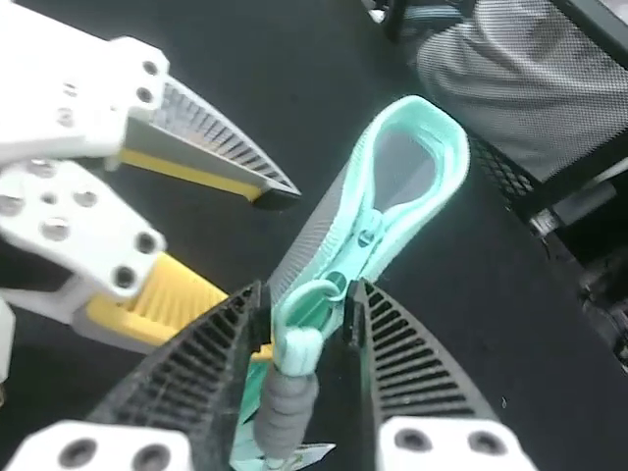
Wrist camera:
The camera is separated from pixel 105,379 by 28 centimeters.
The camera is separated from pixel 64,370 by 27 centimeters.
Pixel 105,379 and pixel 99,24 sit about 31 centimeters from each other.
